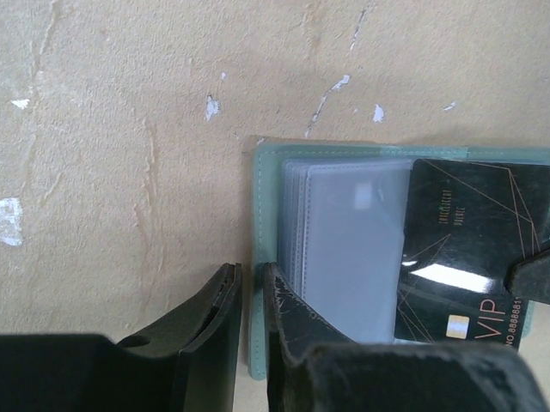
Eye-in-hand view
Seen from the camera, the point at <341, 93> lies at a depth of 0.153 meters.
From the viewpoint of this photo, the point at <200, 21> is 0.132 meters away.
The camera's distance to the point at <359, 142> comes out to 0.160 meters.
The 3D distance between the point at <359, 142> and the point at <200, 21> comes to 0.079 meters.
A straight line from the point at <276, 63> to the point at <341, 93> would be 0.030 meters long.
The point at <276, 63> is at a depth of 0.143 meters.
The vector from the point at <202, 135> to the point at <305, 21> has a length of 0.059 meters.
